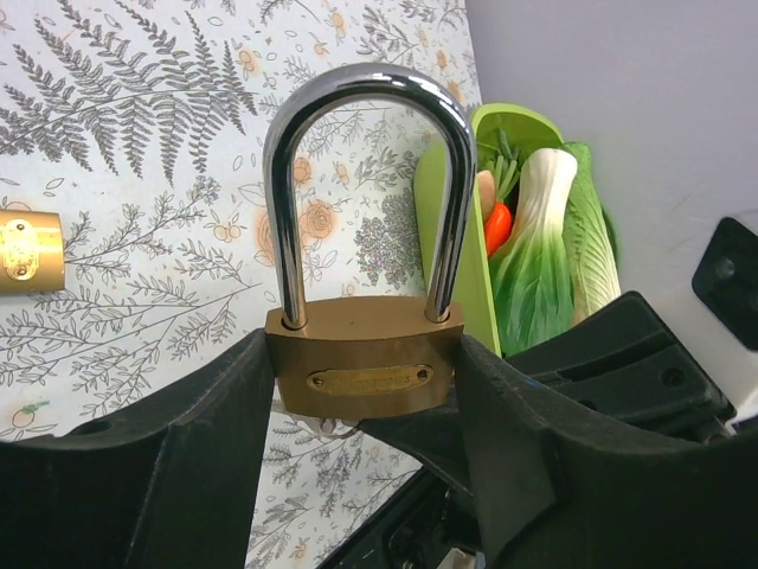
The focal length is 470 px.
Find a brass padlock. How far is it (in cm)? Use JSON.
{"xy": [364, 356], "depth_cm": 12.9}
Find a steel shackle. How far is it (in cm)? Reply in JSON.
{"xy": [348, 83], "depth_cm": 8.8}
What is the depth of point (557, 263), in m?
0.431
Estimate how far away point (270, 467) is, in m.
0.307
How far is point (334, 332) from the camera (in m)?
0.128
